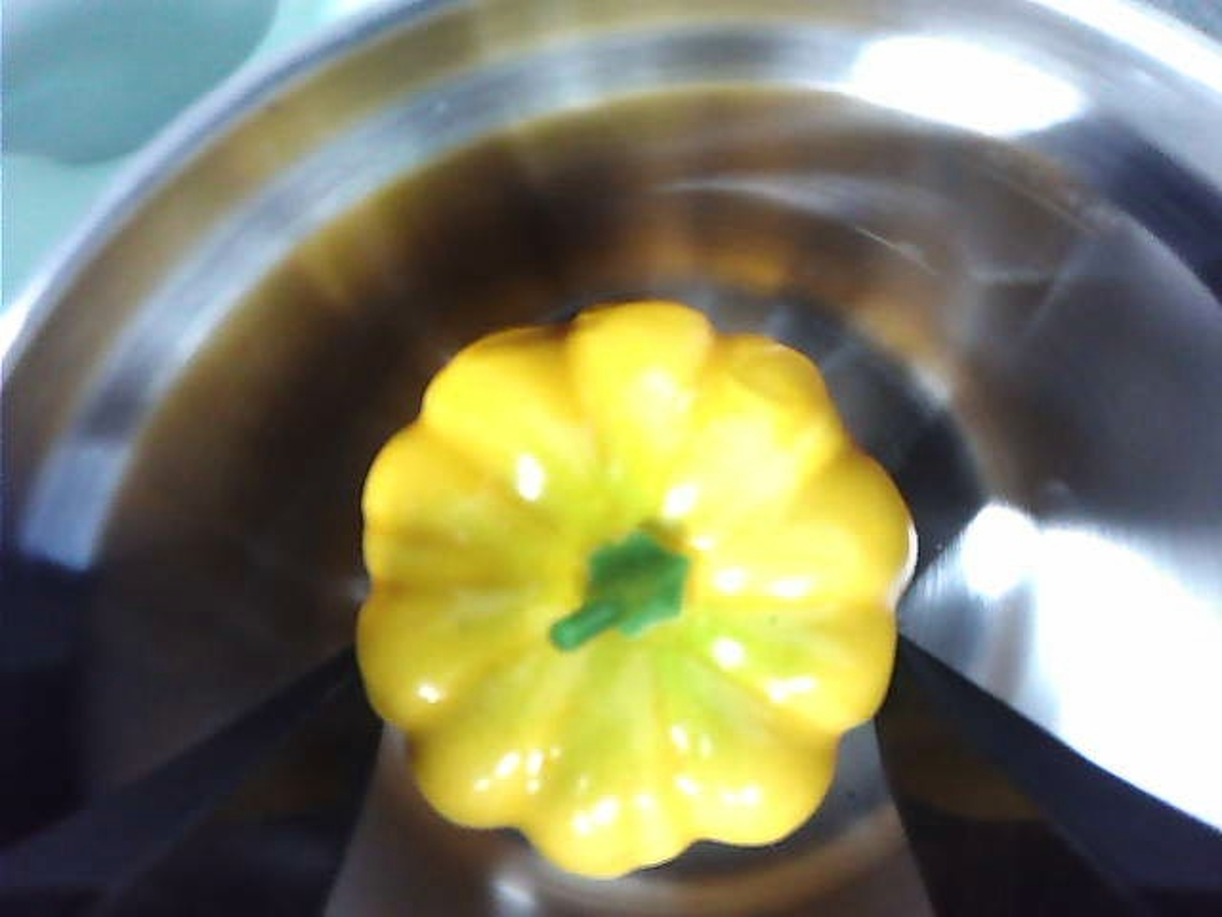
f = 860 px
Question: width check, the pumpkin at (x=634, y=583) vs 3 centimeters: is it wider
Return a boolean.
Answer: True

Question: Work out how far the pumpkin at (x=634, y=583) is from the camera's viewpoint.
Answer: Depth: 4.0 inches.

